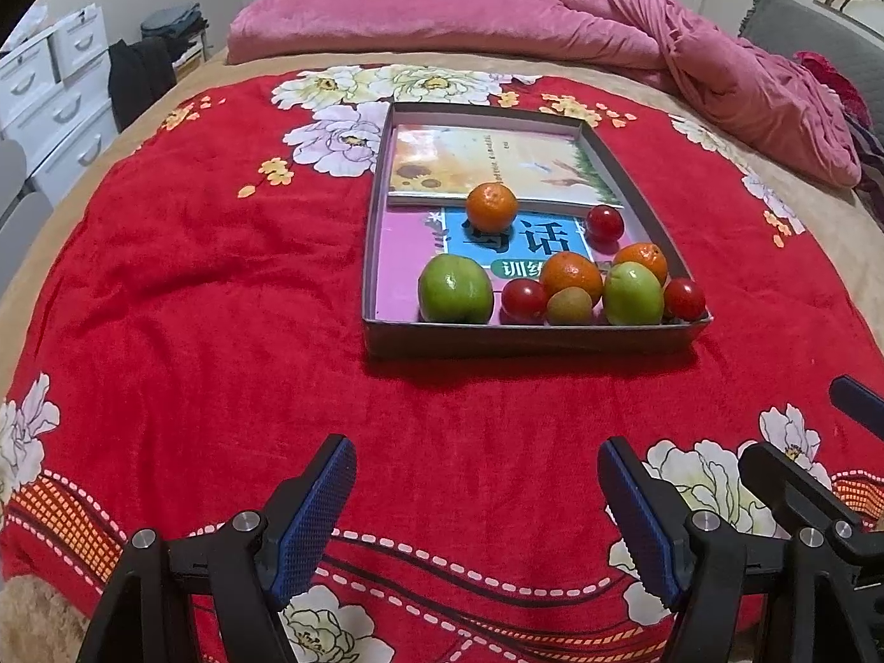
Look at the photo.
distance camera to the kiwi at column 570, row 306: 0.217 m
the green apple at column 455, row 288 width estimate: 0.042 m
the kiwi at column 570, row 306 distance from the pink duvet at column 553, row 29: 0.711 m
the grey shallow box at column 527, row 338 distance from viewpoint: 0.219 m
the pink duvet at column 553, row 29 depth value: 0.596 m
